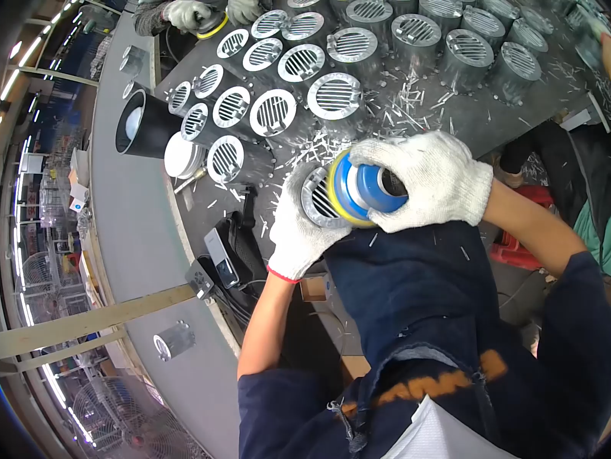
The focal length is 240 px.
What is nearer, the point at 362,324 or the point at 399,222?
the point at 399,222

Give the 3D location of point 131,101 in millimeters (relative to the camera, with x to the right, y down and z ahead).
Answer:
(-510, -359, 461)

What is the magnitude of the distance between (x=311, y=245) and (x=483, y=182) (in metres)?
0.25

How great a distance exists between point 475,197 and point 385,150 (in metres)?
0.11

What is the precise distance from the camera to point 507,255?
0.81 meters

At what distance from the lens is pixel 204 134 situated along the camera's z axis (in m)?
0.42

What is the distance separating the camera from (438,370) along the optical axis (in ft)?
0.76

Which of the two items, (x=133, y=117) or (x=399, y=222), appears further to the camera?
(x=133, y=117)

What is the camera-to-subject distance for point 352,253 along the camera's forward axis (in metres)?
0.58

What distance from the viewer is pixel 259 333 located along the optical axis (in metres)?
0.36

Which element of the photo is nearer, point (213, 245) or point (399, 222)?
point (399, 222)

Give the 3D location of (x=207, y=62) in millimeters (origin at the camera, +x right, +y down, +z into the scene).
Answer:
(-336, -545, 580)

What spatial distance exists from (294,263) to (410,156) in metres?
0.23

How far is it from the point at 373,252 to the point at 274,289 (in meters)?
0.28

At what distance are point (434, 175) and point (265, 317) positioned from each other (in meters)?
0.32

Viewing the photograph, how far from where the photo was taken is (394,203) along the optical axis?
23.9 cm

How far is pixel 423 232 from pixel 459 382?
36.5 cm

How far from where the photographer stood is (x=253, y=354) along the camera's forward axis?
349 mm

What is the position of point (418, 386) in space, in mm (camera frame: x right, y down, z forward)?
(138, 200, 223)

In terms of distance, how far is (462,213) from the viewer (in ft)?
0.69

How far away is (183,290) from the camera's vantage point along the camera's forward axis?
507mm
